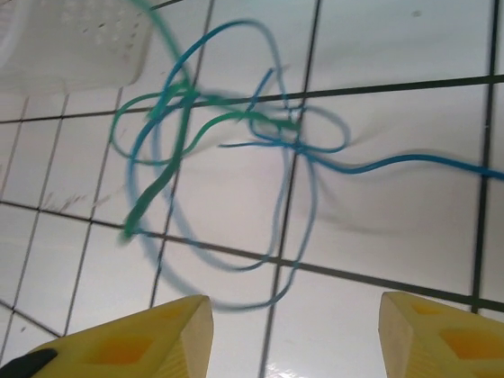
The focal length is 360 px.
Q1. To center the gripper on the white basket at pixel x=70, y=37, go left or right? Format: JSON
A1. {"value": "left"}

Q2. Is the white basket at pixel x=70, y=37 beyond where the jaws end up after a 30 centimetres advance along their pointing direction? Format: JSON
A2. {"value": false}

